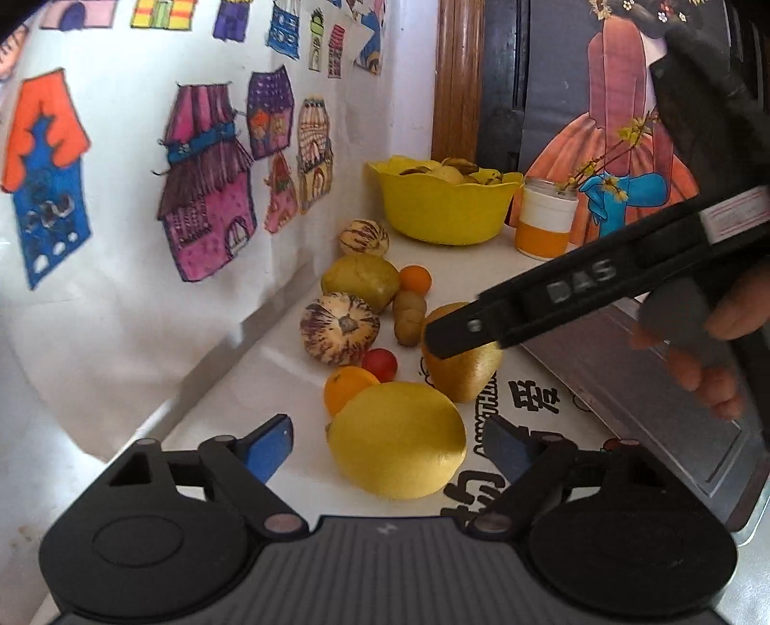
**Check whether the big yellow lemon measures more than 10cm from side to side.**
No.

**Please tell me the depth of the orange-and-white jar as seen from the camera.**
43.1cm.

**Report the depth value at the yellow bowl.**
40.6cm.

**Quick check: how far is the orange-and-white jar at pixel column 546, row 224 from the big yellow lemon at pixel column 399, row 433?**
40.1cm.

